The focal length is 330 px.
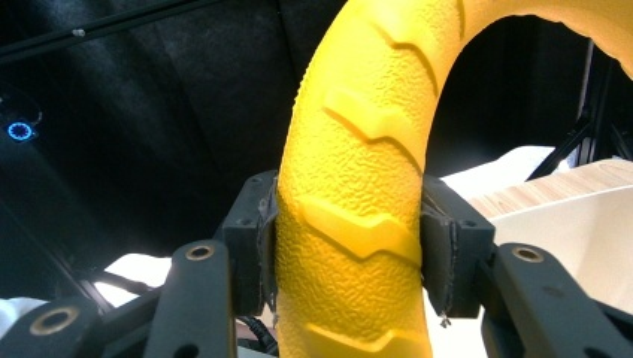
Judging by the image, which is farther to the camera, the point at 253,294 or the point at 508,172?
the point at 508,172

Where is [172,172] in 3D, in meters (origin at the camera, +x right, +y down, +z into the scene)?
(-0.515, -0.023, 1.162)

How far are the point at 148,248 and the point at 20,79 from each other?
722 millimetres

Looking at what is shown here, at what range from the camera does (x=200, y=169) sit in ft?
3.813

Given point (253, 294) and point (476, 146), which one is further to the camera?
point (476, 146)

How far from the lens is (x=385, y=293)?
0.073m

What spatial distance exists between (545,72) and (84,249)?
1.871m

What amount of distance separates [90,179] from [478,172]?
4.840 feet

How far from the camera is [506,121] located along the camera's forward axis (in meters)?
1.266

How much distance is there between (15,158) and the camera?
3.592 ft

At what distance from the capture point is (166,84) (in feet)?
3.328

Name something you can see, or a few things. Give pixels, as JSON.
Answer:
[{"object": "ring", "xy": [359, 172]}]

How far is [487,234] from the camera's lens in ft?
0.230

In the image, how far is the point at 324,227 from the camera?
0.238 feet

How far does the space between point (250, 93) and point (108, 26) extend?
1.401 feet

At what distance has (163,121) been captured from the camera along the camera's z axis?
3.513 ft

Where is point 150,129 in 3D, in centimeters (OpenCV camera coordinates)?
(-55.5, -16.6, 108.1)

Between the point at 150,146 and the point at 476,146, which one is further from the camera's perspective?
the point at 476,146
